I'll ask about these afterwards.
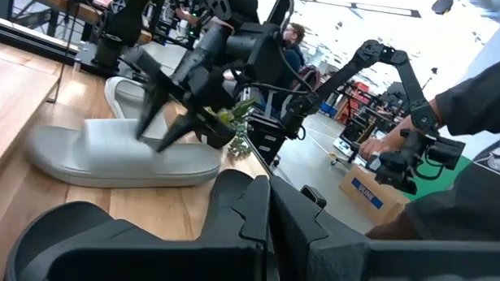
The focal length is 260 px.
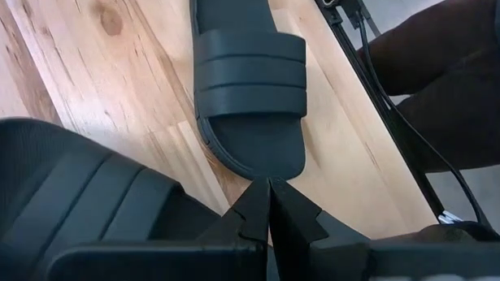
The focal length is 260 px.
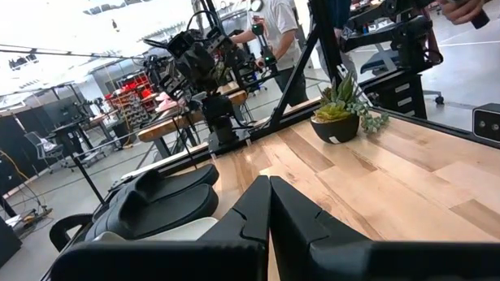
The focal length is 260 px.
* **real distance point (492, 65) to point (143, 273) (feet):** 13
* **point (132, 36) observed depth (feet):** 16
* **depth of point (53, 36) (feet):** 14
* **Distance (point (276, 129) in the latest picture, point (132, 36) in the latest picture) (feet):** 16
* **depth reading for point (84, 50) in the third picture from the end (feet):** 2
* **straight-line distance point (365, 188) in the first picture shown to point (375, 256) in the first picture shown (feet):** 11
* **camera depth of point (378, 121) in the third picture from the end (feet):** 13
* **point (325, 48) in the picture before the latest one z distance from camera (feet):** 1
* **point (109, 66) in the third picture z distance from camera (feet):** 16
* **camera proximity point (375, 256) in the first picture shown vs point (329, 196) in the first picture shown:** point (375, 256) in the first picture shown
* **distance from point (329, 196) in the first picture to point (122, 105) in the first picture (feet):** 9
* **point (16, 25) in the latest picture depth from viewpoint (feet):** 14
